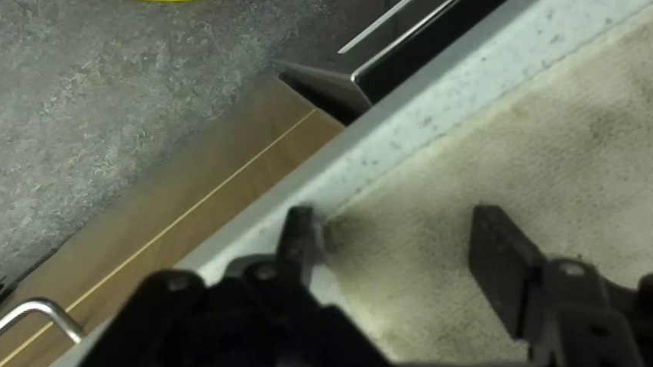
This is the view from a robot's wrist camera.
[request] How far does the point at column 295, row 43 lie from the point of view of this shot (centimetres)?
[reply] 104.1 centimetres
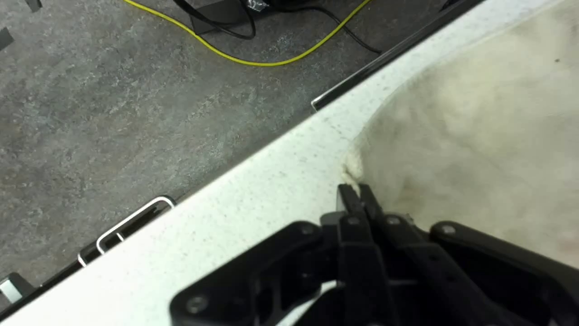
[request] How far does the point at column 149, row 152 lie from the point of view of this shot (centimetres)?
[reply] 121.1 centimetres
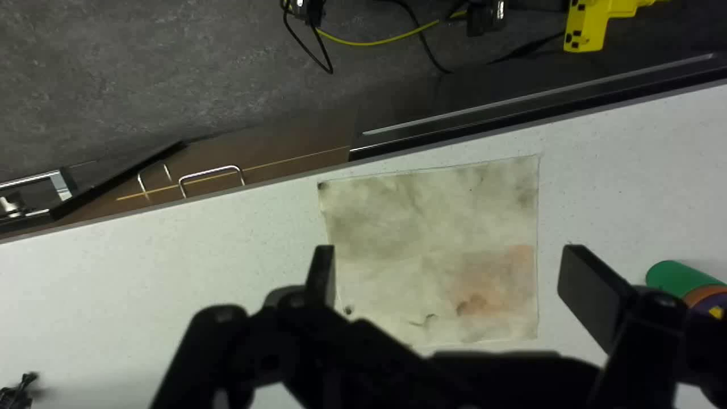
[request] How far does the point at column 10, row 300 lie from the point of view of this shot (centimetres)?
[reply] 64.7 centimetres
